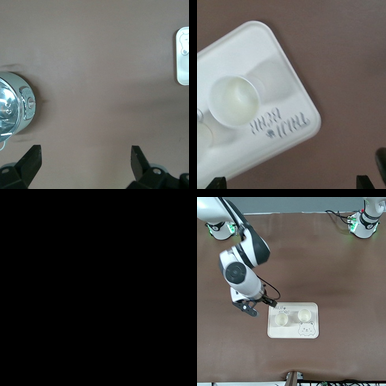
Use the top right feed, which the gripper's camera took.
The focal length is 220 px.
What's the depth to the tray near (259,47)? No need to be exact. 15 inches
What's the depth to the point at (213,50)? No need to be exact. 15 inches
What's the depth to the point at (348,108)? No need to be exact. 15 inches
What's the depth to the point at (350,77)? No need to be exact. 15 inches
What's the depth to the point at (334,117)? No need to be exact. 15 inches
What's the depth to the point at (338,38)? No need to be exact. 14 inches
